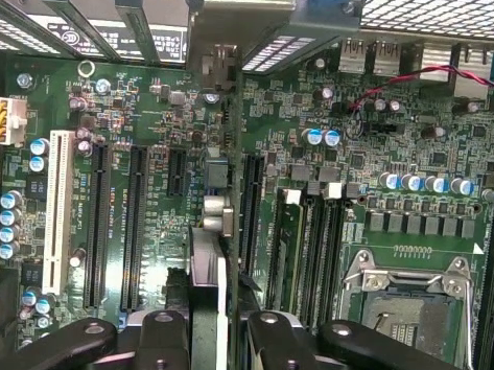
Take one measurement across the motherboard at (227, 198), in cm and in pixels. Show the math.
Real span ≈ 27.5 cm
Opposite edges: (3, 186), (493, 213)
Apparent span = sqrt((493 - 3)^2 + (213 - 186)^2) = 491 px
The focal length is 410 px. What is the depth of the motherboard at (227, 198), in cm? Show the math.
Depth = focal length * real span / apparent span = 410 * 27.5 / 491 = 23.0 cm
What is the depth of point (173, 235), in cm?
22.7
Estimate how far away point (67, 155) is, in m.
0.21
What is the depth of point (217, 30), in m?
0.13
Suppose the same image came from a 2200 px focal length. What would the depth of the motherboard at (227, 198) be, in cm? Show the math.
Depth = focal length * real span / apparent span = 2200 * 27.5 / 491 = 123.2 cm
